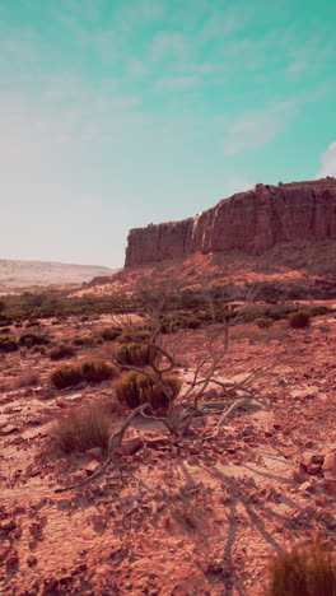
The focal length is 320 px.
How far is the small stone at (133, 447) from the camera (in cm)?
443.0
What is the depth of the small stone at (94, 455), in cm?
423.8
